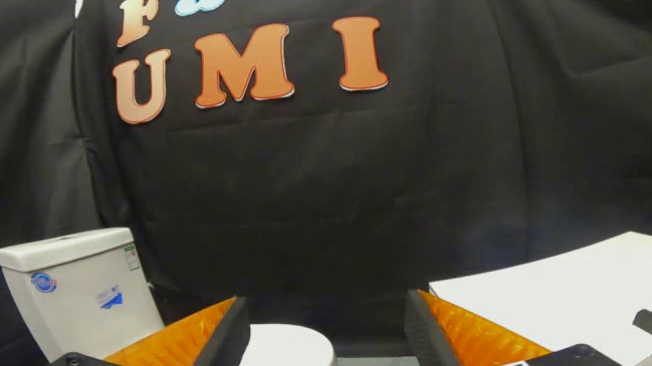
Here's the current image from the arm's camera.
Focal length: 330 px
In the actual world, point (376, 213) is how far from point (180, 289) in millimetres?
956
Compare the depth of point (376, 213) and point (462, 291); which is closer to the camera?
point (462, 291)
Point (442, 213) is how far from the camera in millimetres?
1121
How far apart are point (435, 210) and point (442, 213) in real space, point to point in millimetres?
29
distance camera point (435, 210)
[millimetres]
1125
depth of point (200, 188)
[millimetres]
1245
